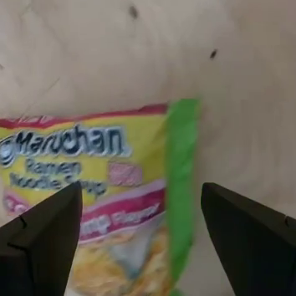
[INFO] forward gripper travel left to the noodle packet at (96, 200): 0.9 inches
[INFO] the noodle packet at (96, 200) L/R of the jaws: Left
